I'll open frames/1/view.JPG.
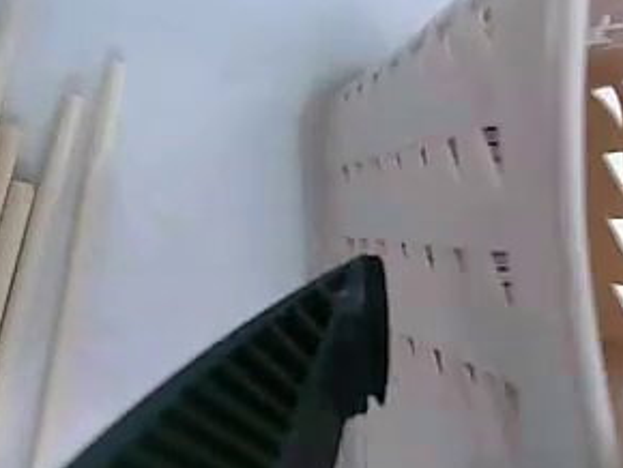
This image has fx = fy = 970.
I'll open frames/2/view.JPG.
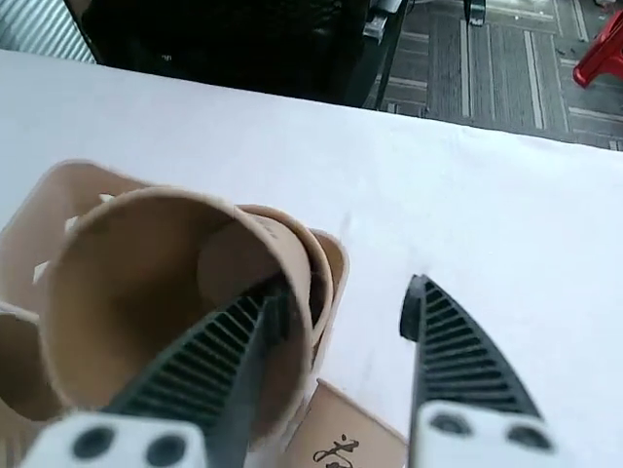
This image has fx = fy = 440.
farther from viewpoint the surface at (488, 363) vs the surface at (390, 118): the surface at (390, 118)
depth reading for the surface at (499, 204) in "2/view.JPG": 394 mm
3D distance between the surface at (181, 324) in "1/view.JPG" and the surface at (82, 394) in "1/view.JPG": 28 mm
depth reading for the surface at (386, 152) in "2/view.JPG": 417 mm
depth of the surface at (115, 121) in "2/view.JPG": 427 mm
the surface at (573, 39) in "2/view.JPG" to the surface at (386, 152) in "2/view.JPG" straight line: 1587 mm
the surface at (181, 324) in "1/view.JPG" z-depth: 258 mm
